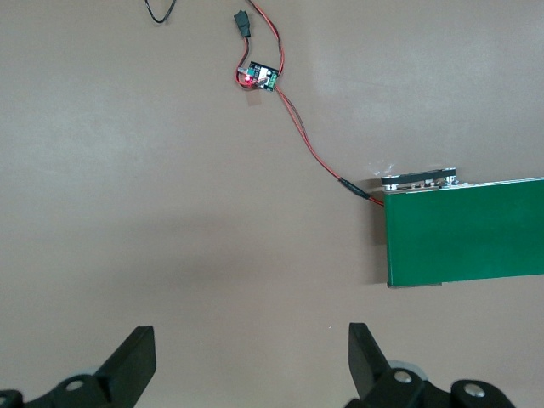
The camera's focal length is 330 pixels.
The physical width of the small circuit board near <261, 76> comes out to 36 mm.
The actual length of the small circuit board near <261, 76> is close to 51 mm.
